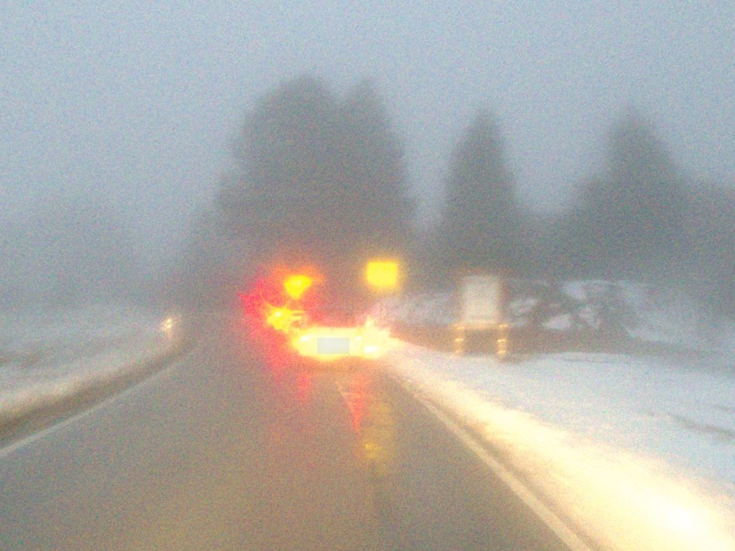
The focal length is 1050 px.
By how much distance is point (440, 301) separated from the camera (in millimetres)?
34577

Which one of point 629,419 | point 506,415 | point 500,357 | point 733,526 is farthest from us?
point 500,357

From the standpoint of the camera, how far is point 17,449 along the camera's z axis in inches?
440

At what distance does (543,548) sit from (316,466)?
3639 mm

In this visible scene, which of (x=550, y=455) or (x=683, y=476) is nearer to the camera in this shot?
(x=683, y=476)

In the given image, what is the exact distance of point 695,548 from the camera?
6.47 meters

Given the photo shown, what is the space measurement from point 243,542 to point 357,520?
1084mm

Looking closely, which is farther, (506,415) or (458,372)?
(458,372)

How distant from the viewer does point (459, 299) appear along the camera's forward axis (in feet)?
92.7

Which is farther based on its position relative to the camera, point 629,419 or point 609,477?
point 629,419

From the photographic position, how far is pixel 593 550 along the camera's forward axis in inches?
267

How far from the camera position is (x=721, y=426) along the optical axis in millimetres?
13928

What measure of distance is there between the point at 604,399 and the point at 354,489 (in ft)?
34.1

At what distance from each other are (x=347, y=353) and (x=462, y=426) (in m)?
10.6

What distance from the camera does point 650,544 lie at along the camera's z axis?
675 centimetres

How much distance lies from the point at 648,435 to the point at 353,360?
477 inches

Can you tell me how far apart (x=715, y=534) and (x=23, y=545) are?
4359 mm

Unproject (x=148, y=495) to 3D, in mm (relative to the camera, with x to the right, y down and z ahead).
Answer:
(-1771, 1698, 8448)

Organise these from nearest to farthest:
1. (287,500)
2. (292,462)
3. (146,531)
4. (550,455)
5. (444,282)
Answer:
(146,531) < (287,500) < (292,462) < (550,455) < (444,282)

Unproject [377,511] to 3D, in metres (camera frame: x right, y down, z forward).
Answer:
(0.08, 1.70, 7.91)

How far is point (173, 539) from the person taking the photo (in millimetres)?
6934

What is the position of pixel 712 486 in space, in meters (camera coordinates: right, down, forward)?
(2.62, 1.52, 7.93)

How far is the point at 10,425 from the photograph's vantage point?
13.3 meters
